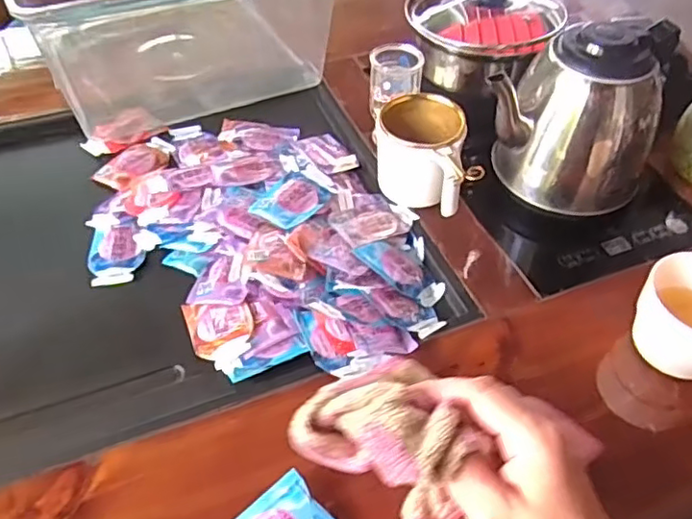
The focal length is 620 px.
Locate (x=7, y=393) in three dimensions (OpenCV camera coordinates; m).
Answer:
(-0.243, 0.097, 0.453)

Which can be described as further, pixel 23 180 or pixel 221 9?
pixel 221 9

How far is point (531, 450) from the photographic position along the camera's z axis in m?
0.31

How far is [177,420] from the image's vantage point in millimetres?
431

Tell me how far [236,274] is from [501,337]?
0.21 m

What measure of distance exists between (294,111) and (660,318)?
0.43m

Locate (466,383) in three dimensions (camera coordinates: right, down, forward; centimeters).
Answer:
(6.6, 6.8, 33.6)

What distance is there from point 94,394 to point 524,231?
39.8 centimetres

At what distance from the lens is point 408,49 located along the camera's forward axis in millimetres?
579

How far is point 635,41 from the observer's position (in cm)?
48.4

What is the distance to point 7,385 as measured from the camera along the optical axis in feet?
1.50

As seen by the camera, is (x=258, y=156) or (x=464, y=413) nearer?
(x=464, y=413)

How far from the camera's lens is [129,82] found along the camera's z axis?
68.8 cm

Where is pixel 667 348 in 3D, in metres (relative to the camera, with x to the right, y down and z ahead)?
(0.228, 0.063, 0.430)

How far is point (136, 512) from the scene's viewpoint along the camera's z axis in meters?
0.38

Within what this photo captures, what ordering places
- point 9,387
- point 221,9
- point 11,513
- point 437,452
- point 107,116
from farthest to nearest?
point 221,9
point 107,116
point 9,387
point 11,513
point 437,452

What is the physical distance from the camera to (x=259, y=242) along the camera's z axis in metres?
0.50

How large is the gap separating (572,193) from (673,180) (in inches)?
5.13

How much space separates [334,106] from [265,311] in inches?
11.61

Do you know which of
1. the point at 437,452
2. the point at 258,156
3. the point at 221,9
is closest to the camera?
the point at 437,452

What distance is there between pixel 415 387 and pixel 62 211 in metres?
0.52

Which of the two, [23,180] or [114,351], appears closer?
[114,351]

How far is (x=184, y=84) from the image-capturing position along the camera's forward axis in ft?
2.27
